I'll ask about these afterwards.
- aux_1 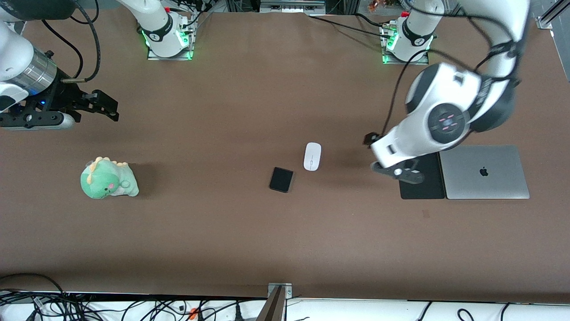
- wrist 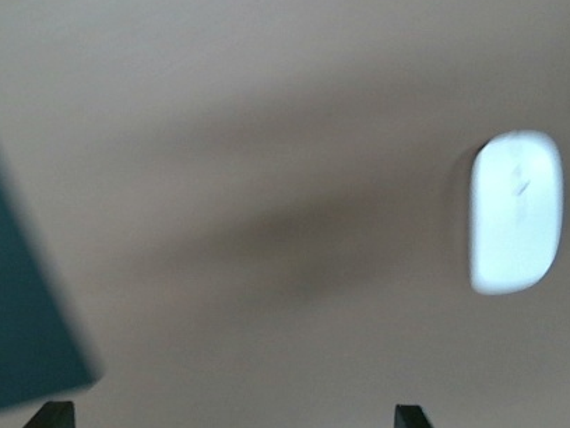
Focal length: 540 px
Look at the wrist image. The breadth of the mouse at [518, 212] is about 6 cm.
